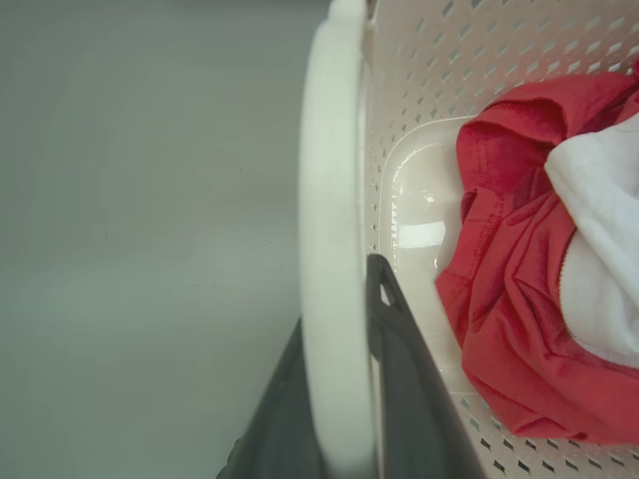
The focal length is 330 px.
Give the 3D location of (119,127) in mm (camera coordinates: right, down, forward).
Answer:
(-218, -123, 381)

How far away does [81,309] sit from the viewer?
0.342 meters

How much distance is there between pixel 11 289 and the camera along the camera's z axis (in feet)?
1.147

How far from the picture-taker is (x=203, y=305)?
1.061ft

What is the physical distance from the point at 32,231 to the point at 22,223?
15mm

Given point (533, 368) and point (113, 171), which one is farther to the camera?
point (113, 171)

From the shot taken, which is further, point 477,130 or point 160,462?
point 160,462

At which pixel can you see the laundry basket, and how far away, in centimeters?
[432, 59], 16.7 centimeters

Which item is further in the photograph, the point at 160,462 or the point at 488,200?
the point at 160,462

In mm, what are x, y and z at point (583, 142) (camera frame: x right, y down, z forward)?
(115, -43, 131)

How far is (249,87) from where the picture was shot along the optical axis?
0.386m

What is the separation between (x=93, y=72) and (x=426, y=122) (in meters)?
0.383

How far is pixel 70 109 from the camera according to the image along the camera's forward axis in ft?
1.256

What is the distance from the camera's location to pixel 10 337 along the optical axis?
0.334 meters

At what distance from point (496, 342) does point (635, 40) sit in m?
0.173

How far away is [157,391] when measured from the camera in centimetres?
32.4

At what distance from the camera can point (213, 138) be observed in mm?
379

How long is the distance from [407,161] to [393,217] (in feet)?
0.125
